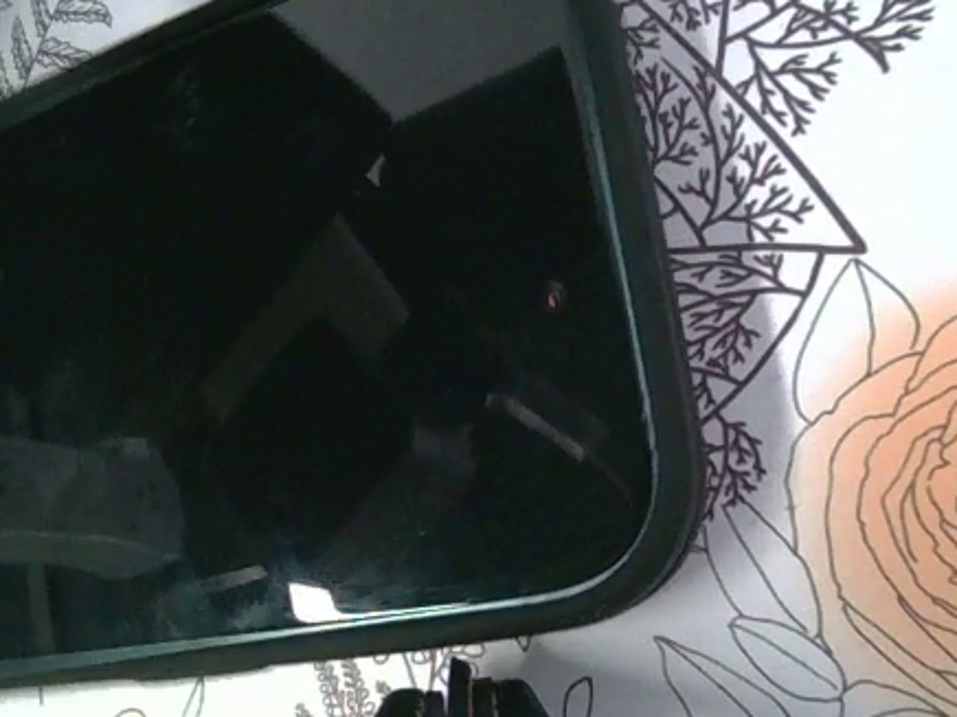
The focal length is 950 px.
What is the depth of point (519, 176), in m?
0.098
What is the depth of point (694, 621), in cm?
9.1
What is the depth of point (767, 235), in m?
0.092
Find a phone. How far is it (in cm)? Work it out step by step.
Location: (181, 387)
Edges: (92, 60), (205, 673)
Size in the image = sqrt((205 - 92)^2 + (673 - 60)^2) = 623 px
Actual size ≈ 7.9 cm
Distance = focal length * actual size / size in the image = 950 * 7.9 / 623 = 12.0 cm
